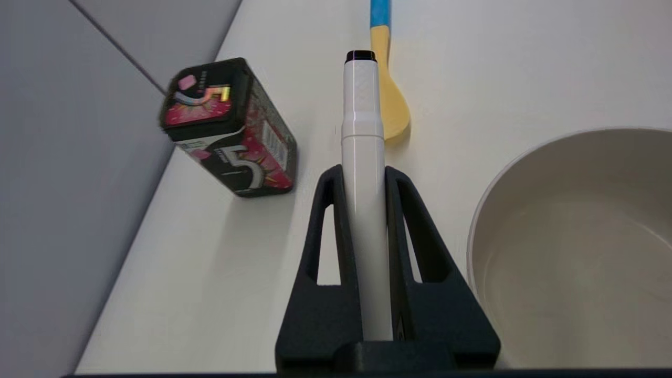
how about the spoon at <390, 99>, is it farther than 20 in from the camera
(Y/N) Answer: N
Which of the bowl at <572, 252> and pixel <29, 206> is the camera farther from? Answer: pixel <29, 206>
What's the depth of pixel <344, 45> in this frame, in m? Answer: about 0.278 m
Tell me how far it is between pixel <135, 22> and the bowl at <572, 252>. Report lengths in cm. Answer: about 31.7 cm
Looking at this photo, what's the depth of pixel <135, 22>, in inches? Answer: about 9.7 in
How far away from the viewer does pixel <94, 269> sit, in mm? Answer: about 225 mm
